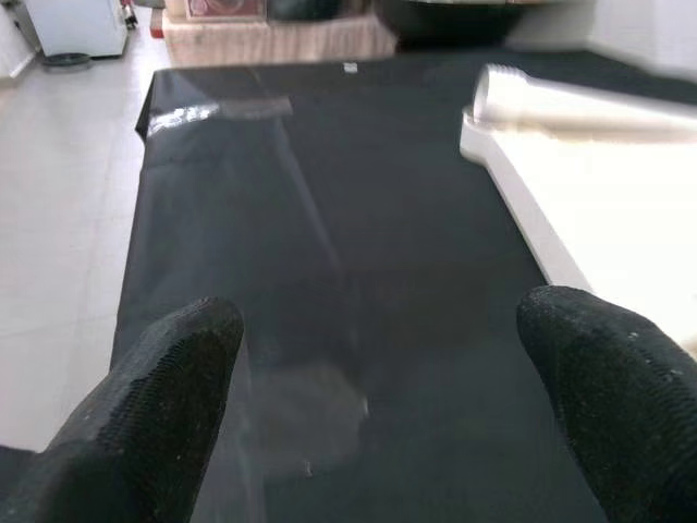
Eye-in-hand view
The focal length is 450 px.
### Point (478,398) and point (384,187): which is further from the camera?
point (384,187)

### quick q: point (371,51) under 50 centimeters from the cam? (Y/N)
N

### Which one is more in the foreground, point (367,63) or point (364,505)?
point (364,505)

